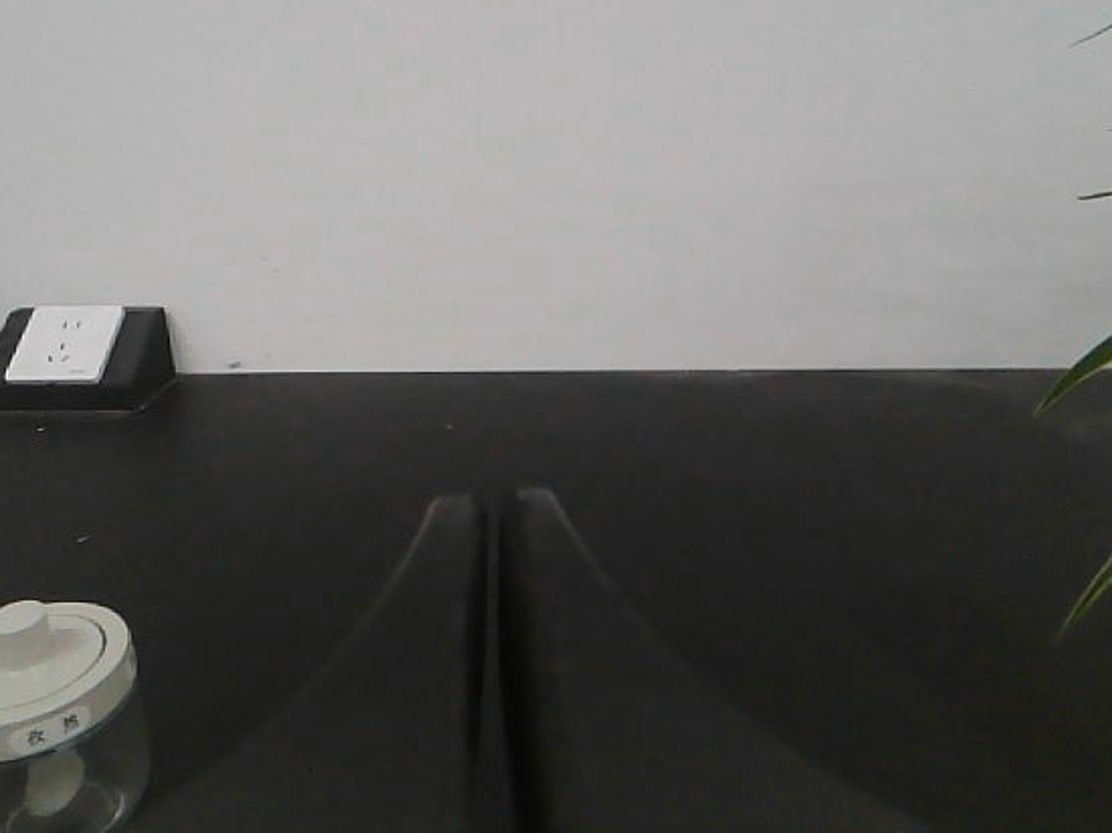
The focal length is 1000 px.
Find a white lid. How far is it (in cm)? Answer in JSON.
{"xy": [41, 672], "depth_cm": 40.7}
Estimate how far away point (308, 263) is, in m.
0.919
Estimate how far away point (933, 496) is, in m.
0.682
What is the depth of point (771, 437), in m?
0.775
